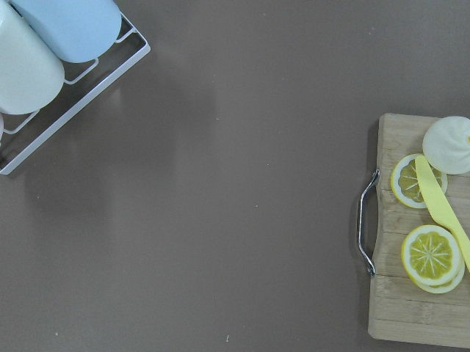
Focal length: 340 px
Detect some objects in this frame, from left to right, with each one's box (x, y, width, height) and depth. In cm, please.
white metal rack: [0, 14, 151, 161]; 38.8 cm
white cup: [0, 0, 65, 114]; 28.8 cm
blue cup: [11, 0, 111, 63]; 28.5 cm
wooden cutting board: [369, 114, 101, 234]; 34.7 cm
yellow lemon slice: [391, 154, 56, 54]; 35.7 cm
yellow lemon slice: [401, 225, 62, 61]; 33.7 cm
yellow lemon slice: [414, 260, 52, 34]; 33.7 cm
yellow plastic knife: [415, 155, 55, 116]; 34.9 cm

